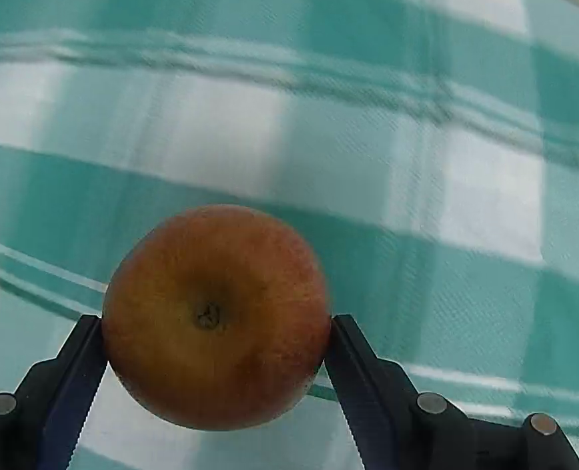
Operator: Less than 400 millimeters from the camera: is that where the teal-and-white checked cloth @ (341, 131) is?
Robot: Yes.
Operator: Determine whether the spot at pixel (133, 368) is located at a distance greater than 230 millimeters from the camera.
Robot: No.
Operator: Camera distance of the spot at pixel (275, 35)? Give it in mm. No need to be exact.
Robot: 260
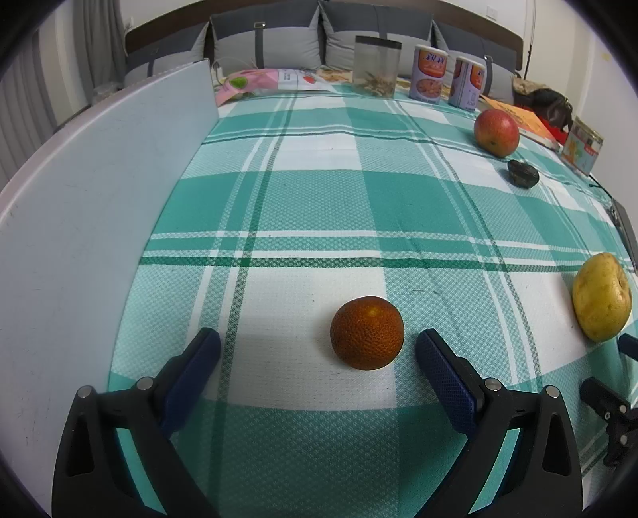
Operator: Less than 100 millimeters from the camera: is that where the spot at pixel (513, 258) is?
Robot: No.
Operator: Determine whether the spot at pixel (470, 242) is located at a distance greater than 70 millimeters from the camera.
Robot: Yes.
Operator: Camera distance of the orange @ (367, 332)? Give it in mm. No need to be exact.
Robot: 89
